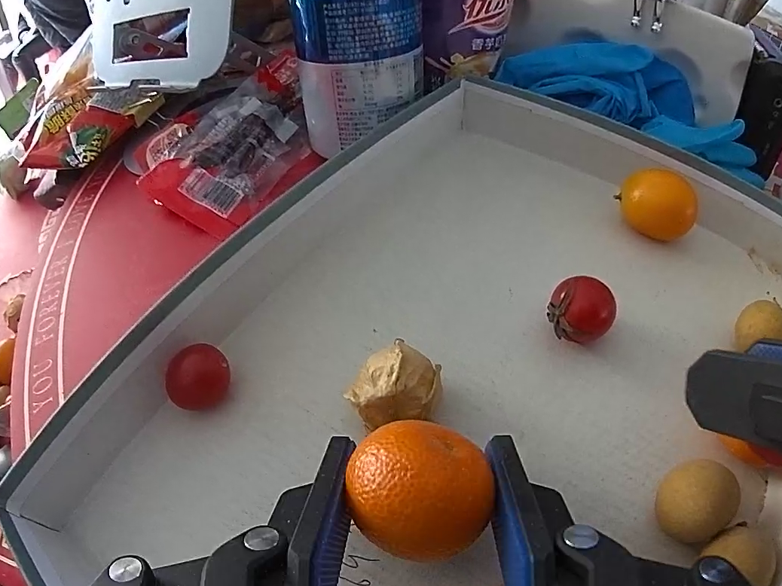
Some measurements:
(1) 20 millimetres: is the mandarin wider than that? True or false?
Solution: True.
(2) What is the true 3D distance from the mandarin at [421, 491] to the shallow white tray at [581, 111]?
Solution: 201 millimetres.
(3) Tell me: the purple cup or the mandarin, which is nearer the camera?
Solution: The mandarin.
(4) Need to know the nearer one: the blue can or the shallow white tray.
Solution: The blue can.
